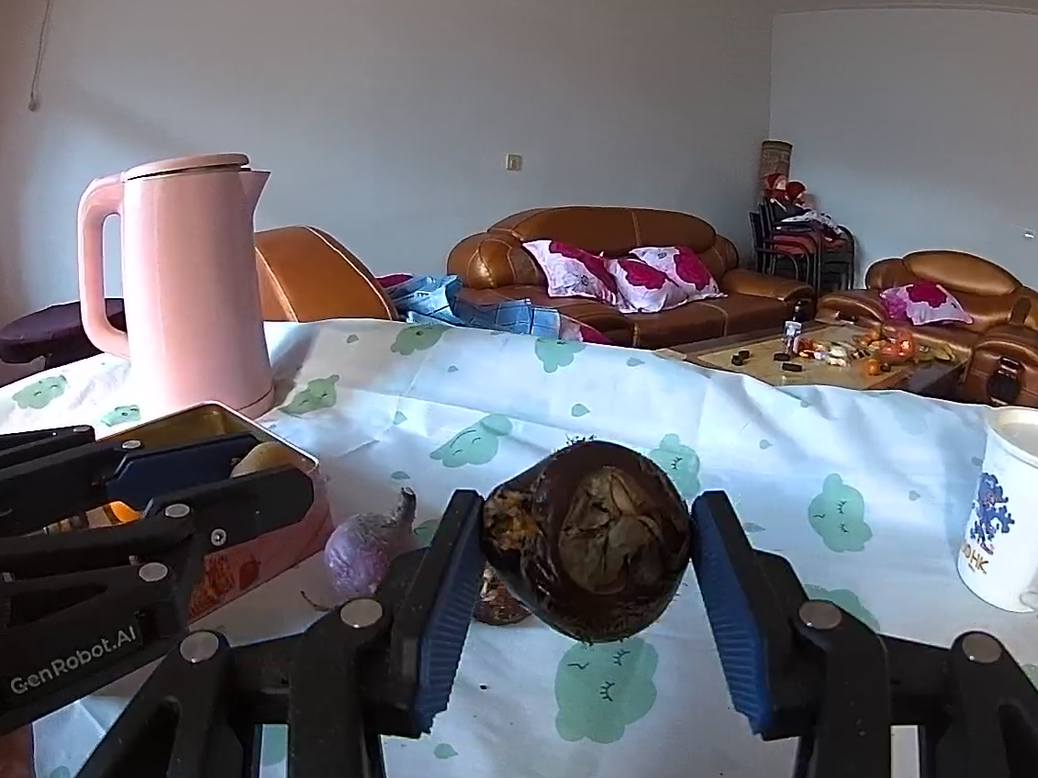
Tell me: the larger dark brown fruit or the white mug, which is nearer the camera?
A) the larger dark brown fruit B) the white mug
A)
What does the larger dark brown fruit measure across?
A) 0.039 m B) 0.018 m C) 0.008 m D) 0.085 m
A)
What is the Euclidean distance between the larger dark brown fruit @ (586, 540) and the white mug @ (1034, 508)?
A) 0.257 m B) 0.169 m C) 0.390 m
A)
